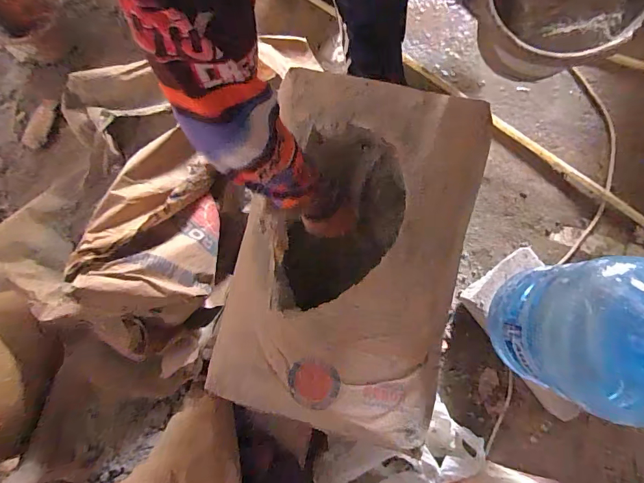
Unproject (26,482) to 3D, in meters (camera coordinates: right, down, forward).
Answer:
(-0.606, 0.494, 0.809)

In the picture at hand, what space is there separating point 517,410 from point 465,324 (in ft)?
0.818

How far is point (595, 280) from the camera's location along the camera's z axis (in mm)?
626

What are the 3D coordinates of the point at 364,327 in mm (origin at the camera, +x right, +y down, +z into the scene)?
(66, 133, 612)

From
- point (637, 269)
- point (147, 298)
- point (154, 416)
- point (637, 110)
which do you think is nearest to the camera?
point (637, 269)

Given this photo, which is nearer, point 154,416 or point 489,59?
point 489,59

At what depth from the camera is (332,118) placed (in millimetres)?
656

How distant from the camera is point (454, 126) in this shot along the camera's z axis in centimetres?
64.0

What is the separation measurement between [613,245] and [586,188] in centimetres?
16.9

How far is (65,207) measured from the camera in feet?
2.627

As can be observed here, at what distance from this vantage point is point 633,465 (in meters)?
1.008

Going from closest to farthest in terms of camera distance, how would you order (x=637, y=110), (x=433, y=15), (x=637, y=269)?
1. (x=637, y=269)
2. (x=637, y=110)
3. (x=433, y=15)

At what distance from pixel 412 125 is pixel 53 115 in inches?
56.38

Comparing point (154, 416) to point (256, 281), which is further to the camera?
point (154, 416)

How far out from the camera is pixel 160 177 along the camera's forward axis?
0.730 meters

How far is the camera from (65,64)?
1.527m

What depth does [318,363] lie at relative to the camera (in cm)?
61.2

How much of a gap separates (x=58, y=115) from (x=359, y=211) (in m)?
1.371

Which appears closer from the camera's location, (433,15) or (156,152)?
(156,152)

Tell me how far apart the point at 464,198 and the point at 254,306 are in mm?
387

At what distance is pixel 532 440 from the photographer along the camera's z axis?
3.289 ft

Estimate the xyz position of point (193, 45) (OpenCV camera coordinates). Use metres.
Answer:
(-0.087, -0.134, 0.268)

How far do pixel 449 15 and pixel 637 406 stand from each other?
3.752 feet
